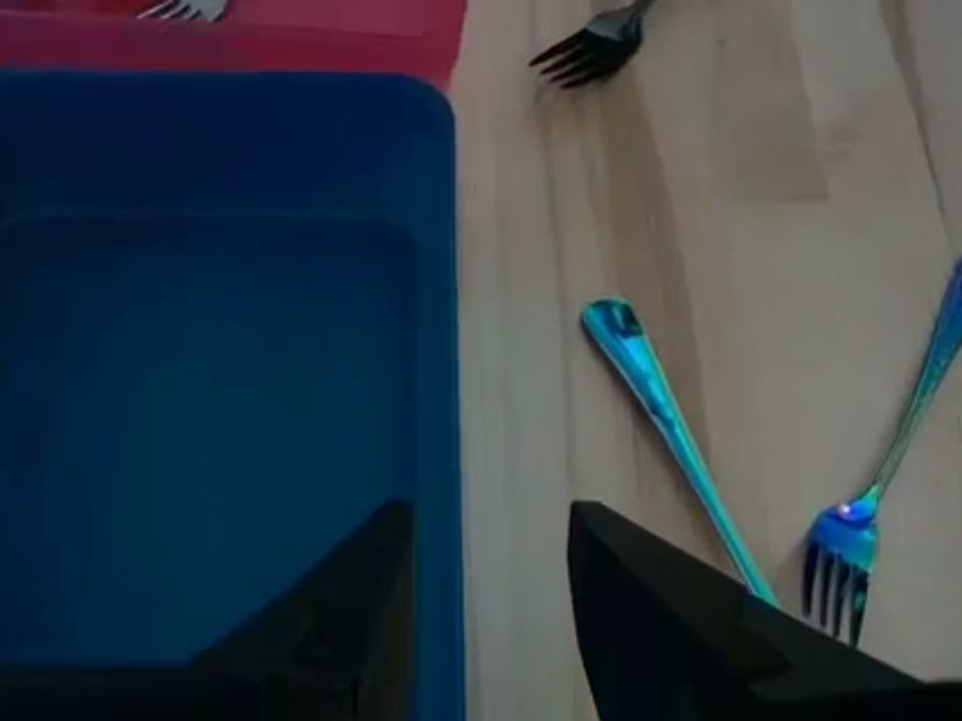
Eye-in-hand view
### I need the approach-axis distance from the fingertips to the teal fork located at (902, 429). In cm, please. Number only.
15.3

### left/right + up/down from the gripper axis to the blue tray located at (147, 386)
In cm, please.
left 11.6, down 2.4

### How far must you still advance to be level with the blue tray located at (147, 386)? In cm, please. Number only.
14.9

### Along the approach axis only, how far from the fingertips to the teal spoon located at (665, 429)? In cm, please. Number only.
14.4

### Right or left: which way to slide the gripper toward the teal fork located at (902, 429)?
right

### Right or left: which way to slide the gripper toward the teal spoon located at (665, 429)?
right

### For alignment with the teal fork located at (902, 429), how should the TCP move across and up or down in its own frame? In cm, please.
right 15.8, down 4.1

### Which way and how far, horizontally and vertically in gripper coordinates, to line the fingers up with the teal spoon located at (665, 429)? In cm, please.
right 6.8, down 3.8

